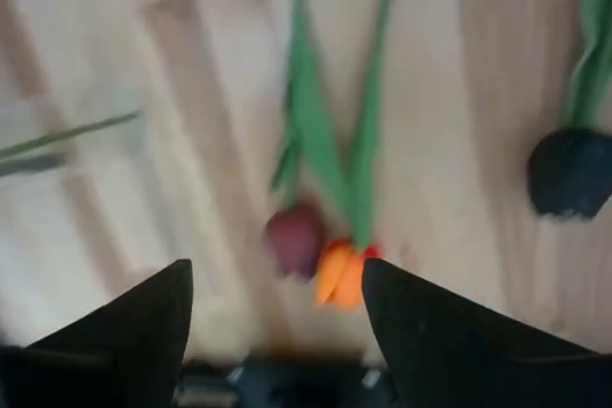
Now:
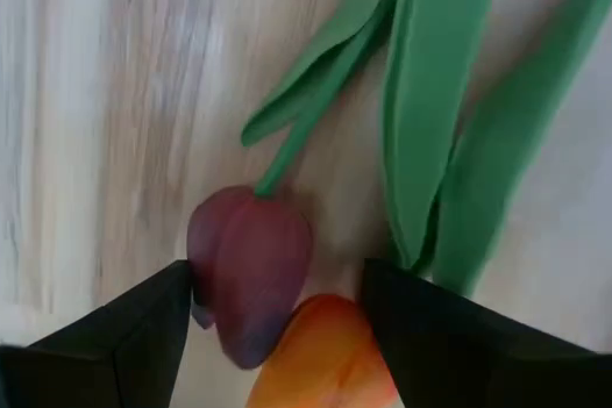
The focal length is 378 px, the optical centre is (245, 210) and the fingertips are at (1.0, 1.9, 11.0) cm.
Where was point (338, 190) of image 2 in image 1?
[320, 191]
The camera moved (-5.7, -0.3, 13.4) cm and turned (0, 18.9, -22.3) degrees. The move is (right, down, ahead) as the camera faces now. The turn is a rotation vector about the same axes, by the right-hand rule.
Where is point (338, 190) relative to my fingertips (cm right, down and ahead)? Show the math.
In image 1: (320, 191)
Lens distortion: small
Corrected for the turn = (320, 191) rotated by (0, -18.9, 22.3) degrees = (199, 197)
Parallax in x = 199 - 338 = -139 px
Pixels from centre = 199 - 245 = -46 px
Depth = (focal length * move right - pixels from centre * move ahead) / parallax = (378 * (-5.7) - (-46) * 13.4) / (-139) = (-2154.6 - (-616.4)) / (-139) = -1538.2 / (-139) = 11.1 cm
Right of the camera = (x - centre x) * depth / focal length = (338 - 245) * 11.1 / 378 = 2.7 cm
Down from the camera = (y - centre y) * depth / focal length = (190 - 210) * 11.1 / 378 = -0.6 cm
From the fingertips = (right, down, depth) - fingertips = (2.7, -0.6, 11.1) - (1.0, 1.9, 11.0) = (1.7, -2.5, 0.1) cm
Between the fingers? no
